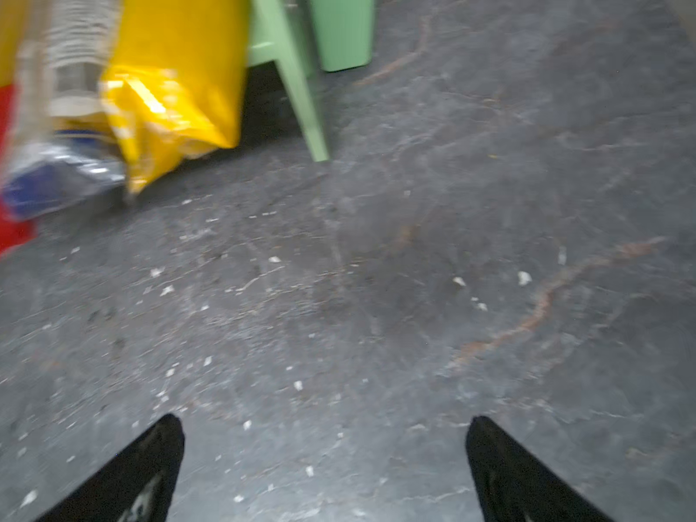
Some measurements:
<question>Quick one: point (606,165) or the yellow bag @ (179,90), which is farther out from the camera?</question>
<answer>point (606,165)</answer>
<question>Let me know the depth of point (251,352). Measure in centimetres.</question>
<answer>24.7cm</answer>
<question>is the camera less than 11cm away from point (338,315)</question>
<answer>no</answer>
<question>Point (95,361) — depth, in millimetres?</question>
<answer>261mm</answer>
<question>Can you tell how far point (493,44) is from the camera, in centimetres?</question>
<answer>30.6cm</answer>
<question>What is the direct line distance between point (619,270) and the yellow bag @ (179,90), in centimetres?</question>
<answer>30.5cm</answer>
